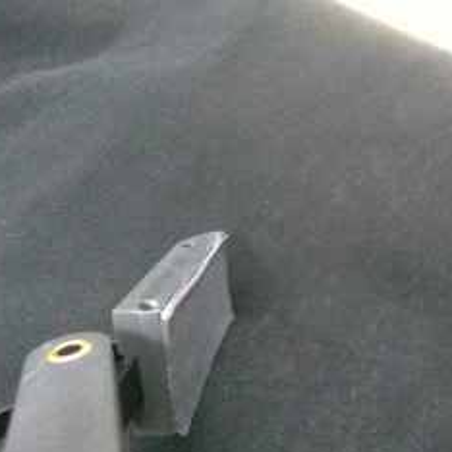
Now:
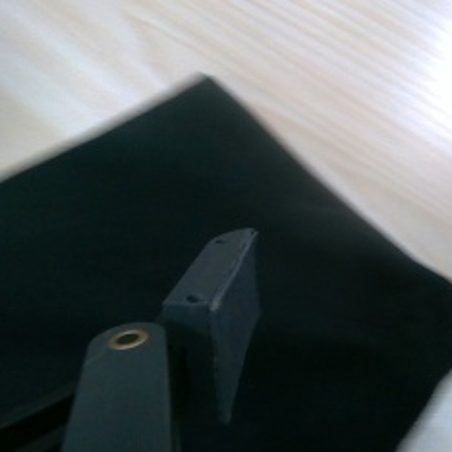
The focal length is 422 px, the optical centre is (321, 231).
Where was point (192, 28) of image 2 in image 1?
out of view
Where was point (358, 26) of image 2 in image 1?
out of view
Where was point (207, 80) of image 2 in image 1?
out of view
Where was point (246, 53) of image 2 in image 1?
out of view
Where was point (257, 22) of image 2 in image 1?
out of view
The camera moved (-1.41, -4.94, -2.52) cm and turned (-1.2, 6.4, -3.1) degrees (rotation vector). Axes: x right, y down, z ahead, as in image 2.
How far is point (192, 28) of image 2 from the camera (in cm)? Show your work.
Match in image 1: out of view, so can't triangulate
Estimated depth ≈ 22.1 cm
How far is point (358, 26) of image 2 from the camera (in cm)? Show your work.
Match in image 1: out of view, so can't triangulate
Estimated depth ≈ 23.5 cm
